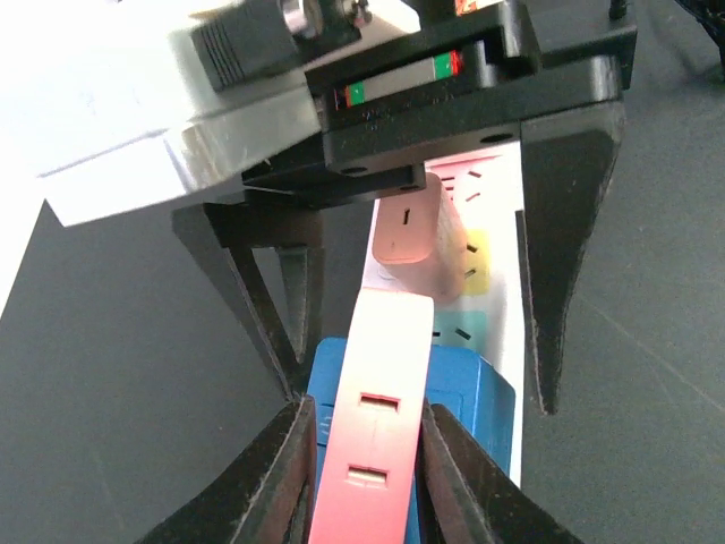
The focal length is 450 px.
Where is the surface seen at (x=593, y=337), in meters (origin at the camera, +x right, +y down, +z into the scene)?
(0.104, 0.028, 0.200)

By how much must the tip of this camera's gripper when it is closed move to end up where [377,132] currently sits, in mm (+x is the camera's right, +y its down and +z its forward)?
(3, -68, 12)

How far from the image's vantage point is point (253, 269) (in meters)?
0.150

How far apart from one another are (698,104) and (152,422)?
1.214 ft

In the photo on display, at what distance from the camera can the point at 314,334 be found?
0.175m

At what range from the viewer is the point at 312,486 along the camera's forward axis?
89mm

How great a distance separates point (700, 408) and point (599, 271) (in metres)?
0.069

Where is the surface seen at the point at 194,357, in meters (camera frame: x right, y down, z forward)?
(-0.117, 0.057, 0.306)

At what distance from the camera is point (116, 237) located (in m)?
0.411

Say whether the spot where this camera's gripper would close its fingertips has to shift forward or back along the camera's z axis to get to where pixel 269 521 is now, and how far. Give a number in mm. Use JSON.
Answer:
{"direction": "back", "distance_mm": 38}

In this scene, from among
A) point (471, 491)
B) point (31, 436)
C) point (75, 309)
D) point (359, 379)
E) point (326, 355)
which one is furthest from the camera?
point (75, 309)

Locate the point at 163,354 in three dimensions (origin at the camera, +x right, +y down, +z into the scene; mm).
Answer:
(-145, 57, 321)

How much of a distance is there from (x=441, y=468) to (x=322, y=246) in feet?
0.433

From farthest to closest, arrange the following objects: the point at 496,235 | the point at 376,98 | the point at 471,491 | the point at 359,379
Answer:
the point at 496,235
the point at 376,98
the point at 359,379
the point at 471,491

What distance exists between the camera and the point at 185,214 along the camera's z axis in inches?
5.51

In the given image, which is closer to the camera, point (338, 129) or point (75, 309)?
point (338, 129)

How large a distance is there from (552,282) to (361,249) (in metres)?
0.179

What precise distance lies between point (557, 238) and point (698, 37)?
0.222m

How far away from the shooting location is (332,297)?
0.898ft

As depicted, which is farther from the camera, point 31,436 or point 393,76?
point 31,436

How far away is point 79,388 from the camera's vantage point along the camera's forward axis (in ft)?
1.148

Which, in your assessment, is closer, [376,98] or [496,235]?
[376,98]

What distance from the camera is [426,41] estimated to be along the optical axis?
10.1 centimetres

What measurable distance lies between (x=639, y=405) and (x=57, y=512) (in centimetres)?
36.9

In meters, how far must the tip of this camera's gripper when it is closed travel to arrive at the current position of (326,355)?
0.061

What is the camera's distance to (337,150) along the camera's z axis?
0.114 m

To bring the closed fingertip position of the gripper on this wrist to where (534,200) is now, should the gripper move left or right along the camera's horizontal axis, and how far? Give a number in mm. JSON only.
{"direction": "right", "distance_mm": 37}
